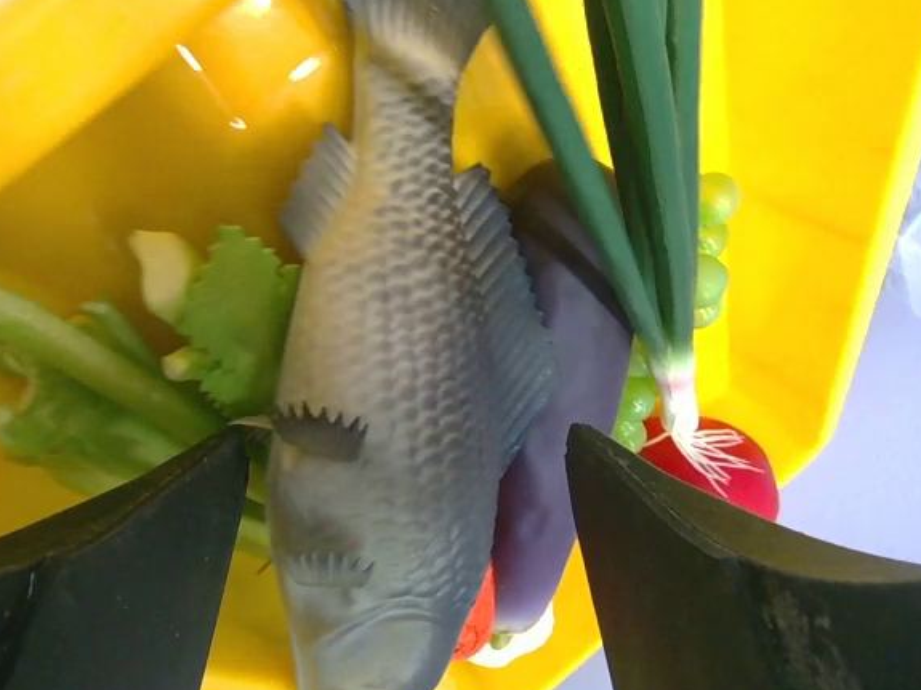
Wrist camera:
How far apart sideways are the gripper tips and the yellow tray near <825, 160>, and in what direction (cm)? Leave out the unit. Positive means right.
13.2

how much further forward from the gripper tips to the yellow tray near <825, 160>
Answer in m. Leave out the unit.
0.091

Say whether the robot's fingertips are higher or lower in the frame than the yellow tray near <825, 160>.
lower

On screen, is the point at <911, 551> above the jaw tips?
no

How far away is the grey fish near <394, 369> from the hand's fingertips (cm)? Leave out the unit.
2.6

